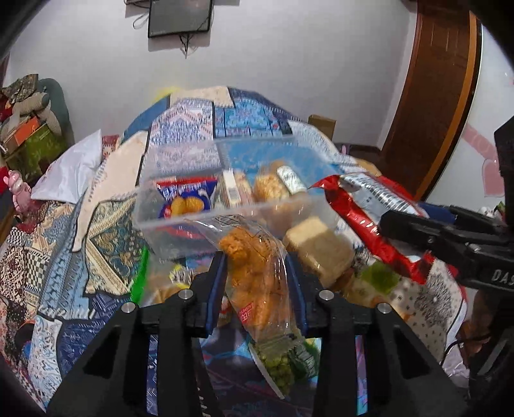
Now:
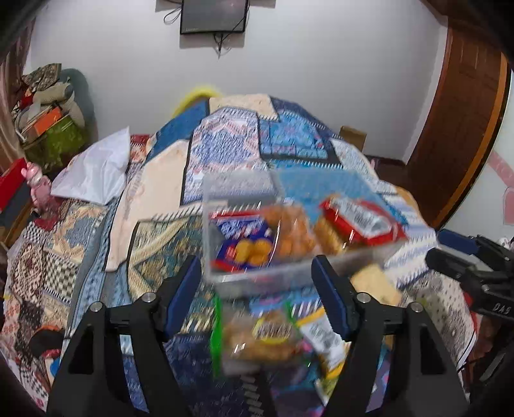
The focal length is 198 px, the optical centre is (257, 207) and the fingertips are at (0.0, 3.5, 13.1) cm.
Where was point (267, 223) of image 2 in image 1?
[205, 186]
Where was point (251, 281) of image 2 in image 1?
[178, 229]
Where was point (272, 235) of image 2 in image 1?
[208, 195]
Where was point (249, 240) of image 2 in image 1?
[182, 196]
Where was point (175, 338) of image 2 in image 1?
[118, 298]
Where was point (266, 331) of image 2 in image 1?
[183, 274]
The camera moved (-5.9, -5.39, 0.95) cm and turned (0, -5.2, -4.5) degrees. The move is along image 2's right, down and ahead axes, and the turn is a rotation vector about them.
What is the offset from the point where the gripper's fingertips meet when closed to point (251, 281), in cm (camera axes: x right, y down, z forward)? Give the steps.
Match in image 1: (178, 229)
Lens distortion: small
With the camera's turn undone = (178, 229) rotated by (0, 5.2, 4.5) degrees = (197, 223)
Shift in y = 223 − 281 = -58 px
Pixels from centre = 223 − 207 = 16 px
Depth = (focal length × move down − pixels from centre × move ahead) ÷ shift = (198 × (-5.39) − 16 × 0.95) ÷ (-58) = (-1067.22 − 15.2) ÷ (-58) = -1082.42 ÷ (-58) = 18.7 cm
Right of the camera ≈ -0.6 cm
Down from the camera ≈ 7.4 cm
From the fingertips = (right, down, depth) − fingertips = (-0.6, 7.4, 18.7) − (0.0, 3.5, 13.1) = (-0.6, 3.9, 5.6) cm
If I closed now, would that point be between the fingertips? no
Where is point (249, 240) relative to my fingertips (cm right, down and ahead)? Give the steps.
Match in image 1: (182, 196)
Lens distortion: small
With the camera's turn undone = (182, 196) rotated by (0, 5.2, 4.5) degrees = (203, 191)
Shift in y = 191 − 240 = -49 px
Pixels from centre = 191 − 207 = -16 px
Depth = (focal length × move down − pixels from centre × move ahead) ÷ shift = (198 × (-5.39) − (-16) × 0.95) ÷ (-49) = (-1067.22 − (-15.2)) ÷ (-49) = -1052.02 ÷ (-49) = 21.5 cm
Right of the camera = (x − centre x) × depth ÷ focal length = (249 − 257) × 21.5 ÷ 198 = -0.9 cm
Down from the camera = (y − centre y) × depth ÷ focal length = (240 − 207) × 21.5 ÷ 198 = 3.6 cm
From the fingertips = (right, down, depth) − fingertips = (-0.9, 3.6, 21.5) − (0.0, 3.5, 13.1) = (-0.9, 0.1, 8.4) cm
If I closed now, would that point be between the fingertips? no
